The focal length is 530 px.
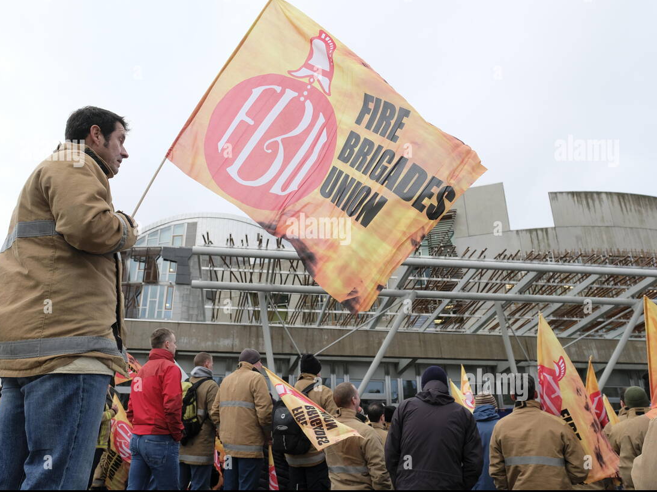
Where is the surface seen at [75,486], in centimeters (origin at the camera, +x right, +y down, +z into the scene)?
(-99, 94, 201)

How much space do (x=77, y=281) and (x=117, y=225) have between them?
293 millimetres

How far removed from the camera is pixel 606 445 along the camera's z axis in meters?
5.89

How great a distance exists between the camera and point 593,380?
9.03 m

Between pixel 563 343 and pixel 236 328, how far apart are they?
36.1ft

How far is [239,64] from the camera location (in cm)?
561

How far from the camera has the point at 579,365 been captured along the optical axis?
1799cm

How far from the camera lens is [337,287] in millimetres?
5042

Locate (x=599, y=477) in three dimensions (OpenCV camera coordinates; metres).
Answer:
(2.75, 2.35, 5.34)

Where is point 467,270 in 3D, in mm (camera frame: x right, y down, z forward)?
(3682, 653, 14008)

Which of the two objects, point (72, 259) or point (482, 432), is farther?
point (482, 432)

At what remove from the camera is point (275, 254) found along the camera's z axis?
11954mm

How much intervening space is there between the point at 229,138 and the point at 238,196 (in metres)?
0.64

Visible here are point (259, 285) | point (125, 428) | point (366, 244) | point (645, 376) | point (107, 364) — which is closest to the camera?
point (107, 364)

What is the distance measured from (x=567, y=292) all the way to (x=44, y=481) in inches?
615

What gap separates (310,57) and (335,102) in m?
0.60

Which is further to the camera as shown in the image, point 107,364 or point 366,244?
point 366,244

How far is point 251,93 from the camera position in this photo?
5.59 metres

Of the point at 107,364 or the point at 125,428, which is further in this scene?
the point at 125,428

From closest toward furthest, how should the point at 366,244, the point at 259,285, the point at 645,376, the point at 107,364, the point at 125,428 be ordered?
1. the point at 107,364
2. the point at 366,244
3. the point at 125,428
4. the point at 259,285
5. the point at 645,376

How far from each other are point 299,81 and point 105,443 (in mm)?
5939

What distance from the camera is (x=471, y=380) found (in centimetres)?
1761

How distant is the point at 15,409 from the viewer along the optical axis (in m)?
2.16
